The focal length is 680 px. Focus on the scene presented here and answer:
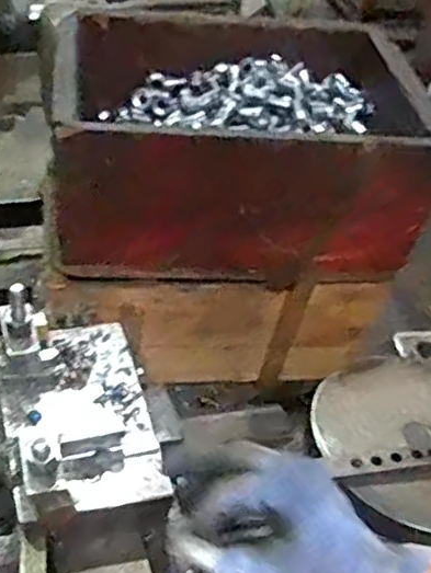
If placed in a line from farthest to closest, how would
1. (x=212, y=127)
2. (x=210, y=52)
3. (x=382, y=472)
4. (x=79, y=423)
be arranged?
(x=210, y=52) → (x=212, y=127) → (x=382, y=472) → (x=79, y=423)

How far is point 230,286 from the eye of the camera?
2.331ft

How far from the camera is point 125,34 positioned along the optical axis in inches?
30.79

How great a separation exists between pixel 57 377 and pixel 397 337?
489 mm

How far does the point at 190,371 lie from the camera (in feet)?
2.617

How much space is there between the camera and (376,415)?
0.652 meters

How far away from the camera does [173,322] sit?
0.727 m

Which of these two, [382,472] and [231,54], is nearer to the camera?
[382,472]

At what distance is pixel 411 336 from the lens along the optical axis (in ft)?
2.901

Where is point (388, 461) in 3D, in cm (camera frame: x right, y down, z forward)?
(14.4, 15.1, 59.1)

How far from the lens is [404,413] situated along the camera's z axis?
0.654m

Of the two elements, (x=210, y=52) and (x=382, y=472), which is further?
(x=210, y=52)

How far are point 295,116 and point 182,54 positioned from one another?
0.154 meters

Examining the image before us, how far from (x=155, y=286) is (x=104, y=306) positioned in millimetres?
55

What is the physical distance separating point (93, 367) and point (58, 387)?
35 mm

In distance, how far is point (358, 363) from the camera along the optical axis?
2.701ft

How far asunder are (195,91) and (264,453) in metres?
0.493

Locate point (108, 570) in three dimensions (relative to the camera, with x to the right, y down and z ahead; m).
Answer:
(-0.077, 0.206, 0.465)

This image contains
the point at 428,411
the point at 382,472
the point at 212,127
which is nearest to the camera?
the point at 382,472

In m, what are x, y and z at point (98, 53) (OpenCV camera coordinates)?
(-0.131, -0.247, 0.776)

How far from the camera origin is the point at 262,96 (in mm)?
743

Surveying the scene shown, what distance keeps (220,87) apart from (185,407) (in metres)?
0.350

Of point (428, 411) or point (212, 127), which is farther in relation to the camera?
point (212, 127)
